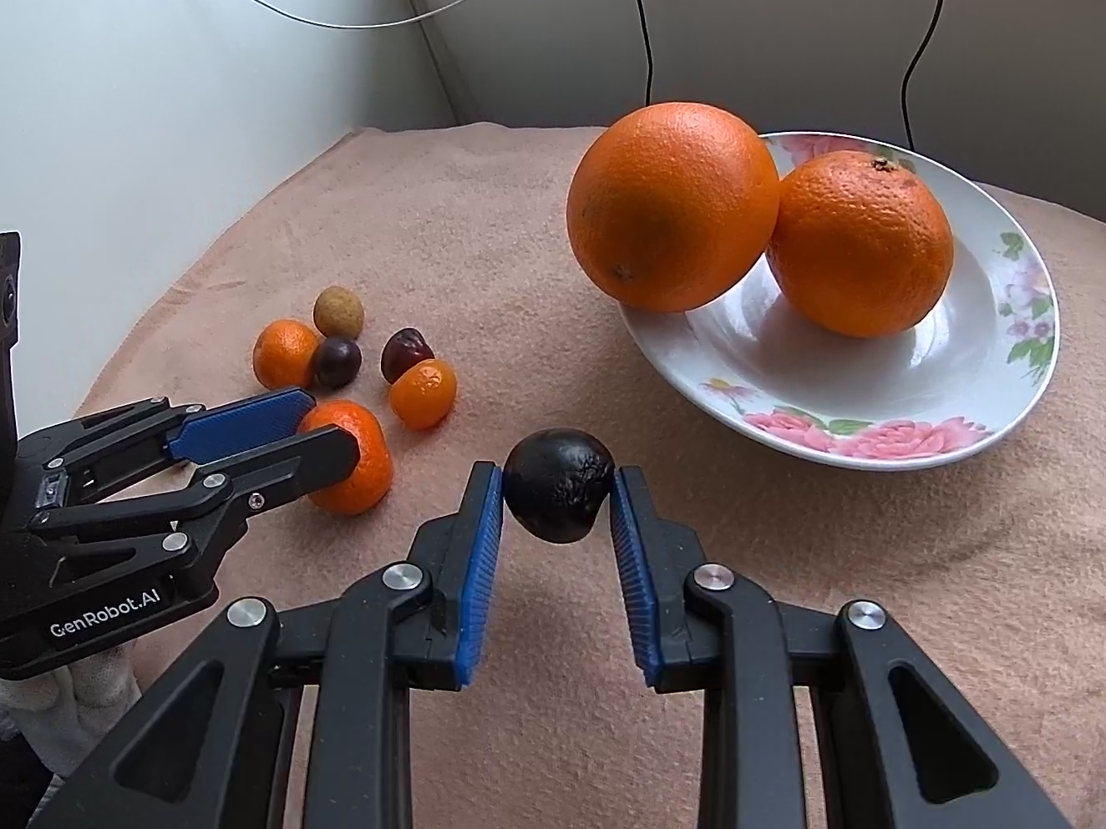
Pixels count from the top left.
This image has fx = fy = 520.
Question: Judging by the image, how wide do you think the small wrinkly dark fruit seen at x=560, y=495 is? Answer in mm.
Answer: Approximately 25 mm.

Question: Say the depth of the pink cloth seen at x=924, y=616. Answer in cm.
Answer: Roughly 10.3 cm from the viewpoint.

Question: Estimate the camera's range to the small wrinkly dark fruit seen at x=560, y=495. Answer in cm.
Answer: 11.1 cm or so.

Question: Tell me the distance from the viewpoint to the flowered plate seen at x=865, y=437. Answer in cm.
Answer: The flowered plate seen at x=865, y=437 sits about 12.5 cm away.

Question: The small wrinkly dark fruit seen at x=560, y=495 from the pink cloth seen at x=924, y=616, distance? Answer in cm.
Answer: About 11.4 cm.

